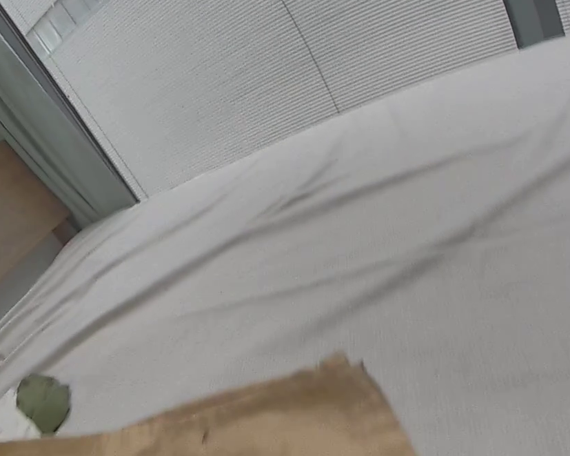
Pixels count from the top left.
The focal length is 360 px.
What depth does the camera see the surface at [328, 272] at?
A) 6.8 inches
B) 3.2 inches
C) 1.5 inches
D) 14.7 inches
D) 14.7 inches

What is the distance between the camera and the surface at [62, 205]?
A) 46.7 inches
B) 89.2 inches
A) 46.7 inches

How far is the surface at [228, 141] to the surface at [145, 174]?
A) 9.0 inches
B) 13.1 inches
B) 13.1 inches

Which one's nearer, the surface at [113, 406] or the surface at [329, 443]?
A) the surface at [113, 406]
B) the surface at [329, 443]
B) the surface at [329, 443]

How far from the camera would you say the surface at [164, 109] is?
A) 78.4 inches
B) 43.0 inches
B) 43.0 inches

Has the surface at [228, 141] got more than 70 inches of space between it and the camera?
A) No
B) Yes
A) No

